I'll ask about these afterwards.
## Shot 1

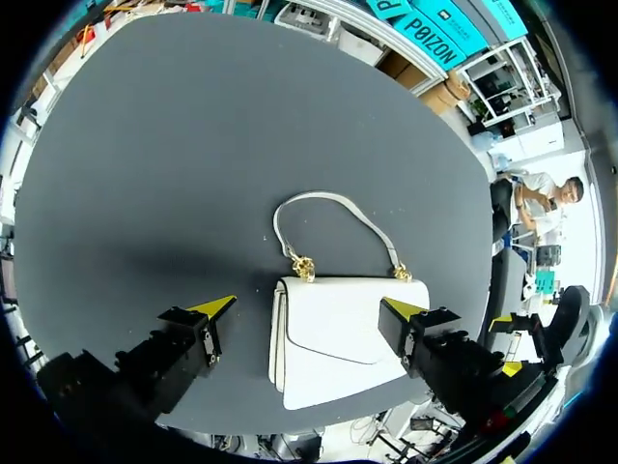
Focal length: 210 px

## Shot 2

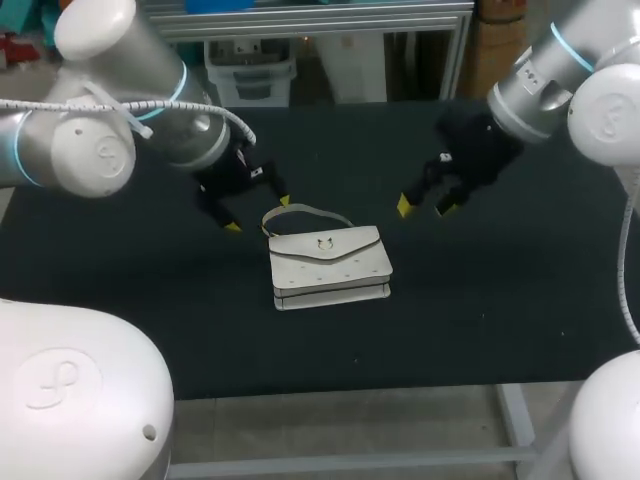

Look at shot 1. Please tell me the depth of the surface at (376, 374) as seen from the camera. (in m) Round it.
0.18 meters
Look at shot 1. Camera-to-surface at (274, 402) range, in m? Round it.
0.19 meters
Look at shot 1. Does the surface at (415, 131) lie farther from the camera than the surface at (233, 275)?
yep
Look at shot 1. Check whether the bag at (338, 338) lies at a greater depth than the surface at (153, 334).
yep
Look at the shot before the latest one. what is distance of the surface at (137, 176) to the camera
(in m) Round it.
0.16 meters
